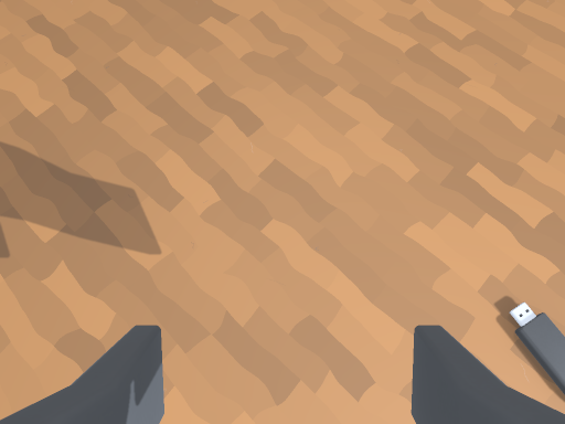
What's the z-distance of the plug at 542,341 from the camera? Answer: 16.7 cm
Can you tell if the point at 404,236 is more than 45 cm away from the camera? Answer: nope
Depth estimate for the point at 136,176, please. Answer: 20.2 cm
Looking at this photo, what's the depth of the point at 433,3? Answer: 25.9 cm
What depth would a depth sensor at the camera report for the point at 364,135? Answer: 21.5 cm
Length of the straight line joining the point at 433,3 and the plug at 542,341? Answer: 20.1 cm
